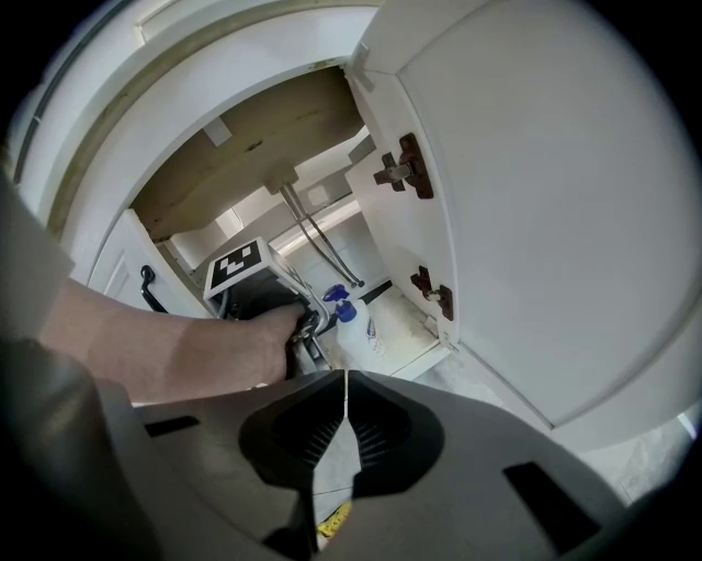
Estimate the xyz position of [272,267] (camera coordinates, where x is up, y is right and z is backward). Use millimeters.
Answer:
(15, -63, -129)

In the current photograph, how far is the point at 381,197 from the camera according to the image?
256 mm

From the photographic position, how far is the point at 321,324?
0.176m

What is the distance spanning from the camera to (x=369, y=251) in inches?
26.11

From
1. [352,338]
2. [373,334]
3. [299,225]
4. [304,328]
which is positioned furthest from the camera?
[299,225]

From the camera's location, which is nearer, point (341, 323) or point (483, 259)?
point (483, 259)

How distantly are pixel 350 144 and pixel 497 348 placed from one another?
651 mm

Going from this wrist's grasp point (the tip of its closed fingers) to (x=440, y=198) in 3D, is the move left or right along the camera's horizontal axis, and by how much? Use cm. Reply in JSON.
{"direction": "right", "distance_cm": 9.1}

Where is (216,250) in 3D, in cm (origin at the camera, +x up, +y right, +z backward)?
(12.1, -44.2, -46.5)

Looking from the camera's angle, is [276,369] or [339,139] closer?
[276,369]

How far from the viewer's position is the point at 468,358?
0.221 m

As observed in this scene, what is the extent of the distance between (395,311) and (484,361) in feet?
0.791

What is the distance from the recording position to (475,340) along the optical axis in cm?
19.2

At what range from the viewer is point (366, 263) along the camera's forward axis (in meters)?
0.685

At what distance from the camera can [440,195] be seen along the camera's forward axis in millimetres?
128

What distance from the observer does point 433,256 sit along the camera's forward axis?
0.192 m

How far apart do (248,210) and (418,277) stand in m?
0.655

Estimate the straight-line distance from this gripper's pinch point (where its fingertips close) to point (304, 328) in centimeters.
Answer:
7.2

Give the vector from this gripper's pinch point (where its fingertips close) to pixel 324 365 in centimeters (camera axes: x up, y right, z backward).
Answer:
(-2.9, -1.8, -5.4)

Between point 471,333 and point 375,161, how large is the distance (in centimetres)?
27.8

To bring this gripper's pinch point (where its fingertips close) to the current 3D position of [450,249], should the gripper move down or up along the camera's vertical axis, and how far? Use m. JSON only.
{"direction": "up", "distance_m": 0.092}

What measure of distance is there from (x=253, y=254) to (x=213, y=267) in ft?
0.160

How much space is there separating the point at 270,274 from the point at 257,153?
213 millimetres

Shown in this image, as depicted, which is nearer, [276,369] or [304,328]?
[276,369]

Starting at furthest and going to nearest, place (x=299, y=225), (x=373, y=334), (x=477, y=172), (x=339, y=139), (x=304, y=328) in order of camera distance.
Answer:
(x=299, y=225) → (x=339, y=139) → (x=373, y=334) → (x=304, y=328) → (x=477, y=172)

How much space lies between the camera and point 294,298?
6.47 inches

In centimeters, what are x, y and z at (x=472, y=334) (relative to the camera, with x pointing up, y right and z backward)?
(-6.7, 17.1, -19.5)
